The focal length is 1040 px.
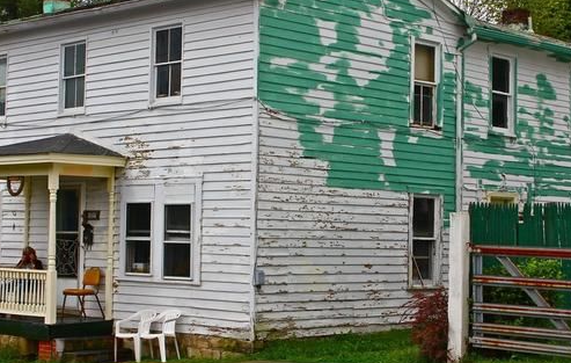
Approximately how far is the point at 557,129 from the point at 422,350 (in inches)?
420

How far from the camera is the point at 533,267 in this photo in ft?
48.1

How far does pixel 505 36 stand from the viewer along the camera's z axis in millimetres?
21559

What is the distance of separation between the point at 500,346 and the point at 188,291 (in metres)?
6.12

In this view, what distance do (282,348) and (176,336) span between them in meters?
2.07

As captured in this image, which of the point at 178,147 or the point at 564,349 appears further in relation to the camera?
the point at 178,147

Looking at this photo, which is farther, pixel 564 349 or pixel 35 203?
pixel 35 203

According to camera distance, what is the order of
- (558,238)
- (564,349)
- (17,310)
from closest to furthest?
(564,349), (558,238), (17,310)

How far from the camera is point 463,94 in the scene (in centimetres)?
2116

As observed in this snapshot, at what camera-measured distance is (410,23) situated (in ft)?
65.9

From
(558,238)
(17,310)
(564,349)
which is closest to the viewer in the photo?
(564,349)

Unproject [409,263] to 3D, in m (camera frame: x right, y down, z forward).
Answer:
(2.35, 1.56, 19.71)

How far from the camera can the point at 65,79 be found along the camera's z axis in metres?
20.8

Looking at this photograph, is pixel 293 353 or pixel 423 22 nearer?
pixel 293 353

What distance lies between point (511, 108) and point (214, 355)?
30.1 feet

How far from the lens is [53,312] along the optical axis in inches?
715

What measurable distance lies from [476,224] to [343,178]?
4.52 m

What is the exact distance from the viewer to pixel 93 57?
20.1 metres

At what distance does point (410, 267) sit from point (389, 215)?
1.14m

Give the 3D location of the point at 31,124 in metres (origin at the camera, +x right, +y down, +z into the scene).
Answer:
(-5.24, -1.17, 21.43)

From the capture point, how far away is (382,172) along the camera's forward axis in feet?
63.4

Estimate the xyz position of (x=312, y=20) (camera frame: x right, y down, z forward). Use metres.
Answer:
(0.47, -2.82, 18.19)

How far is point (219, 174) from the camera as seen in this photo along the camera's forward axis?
690 inches
